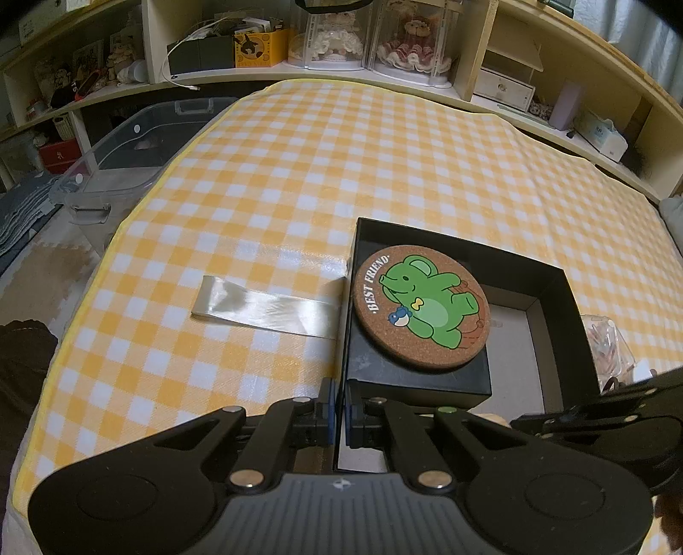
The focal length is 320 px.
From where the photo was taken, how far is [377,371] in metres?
0.179

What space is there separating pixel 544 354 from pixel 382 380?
7.08 inches

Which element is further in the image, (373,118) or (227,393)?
(373,118)

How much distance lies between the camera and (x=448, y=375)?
0.600 ft

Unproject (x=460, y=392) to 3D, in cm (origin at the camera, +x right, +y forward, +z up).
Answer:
(7.3, 17.9, -4.9)

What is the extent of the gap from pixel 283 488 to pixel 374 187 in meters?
0.339

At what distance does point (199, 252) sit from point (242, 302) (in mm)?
69

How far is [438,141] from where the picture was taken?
16.68 inches

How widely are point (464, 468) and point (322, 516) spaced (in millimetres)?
39

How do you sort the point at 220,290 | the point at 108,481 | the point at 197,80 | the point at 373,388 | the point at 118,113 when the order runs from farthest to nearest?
the point at 118,113 → the point at 197,80 → the point at 220,290 → the point at 373,388 → the point at 108,481

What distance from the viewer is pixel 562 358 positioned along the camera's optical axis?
0.739ft

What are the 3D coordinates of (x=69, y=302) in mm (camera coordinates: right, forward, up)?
(-532, 456, 17)

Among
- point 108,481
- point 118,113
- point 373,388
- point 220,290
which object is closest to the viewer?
point 108,481

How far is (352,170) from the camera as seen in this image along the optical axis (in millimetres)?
353

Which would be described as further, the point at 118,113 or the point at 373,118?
the point at 118,113

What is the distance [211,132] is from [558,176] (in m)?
0.592

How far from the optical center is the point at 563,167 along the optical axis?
18.49 inches

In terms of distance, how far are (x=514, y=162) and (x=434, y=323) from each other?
16.02 inches

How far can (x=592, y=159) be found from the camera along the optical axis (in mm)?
510

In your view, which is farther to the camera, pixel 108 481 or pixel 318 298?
pixel 318 298

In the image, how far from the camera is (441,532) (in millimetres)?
44

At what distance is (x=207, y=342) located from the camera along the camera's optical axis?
22.4 cm

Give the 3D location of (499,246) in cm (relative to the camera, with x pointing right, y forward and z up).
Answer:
(18.4, 32.9, 7.5)
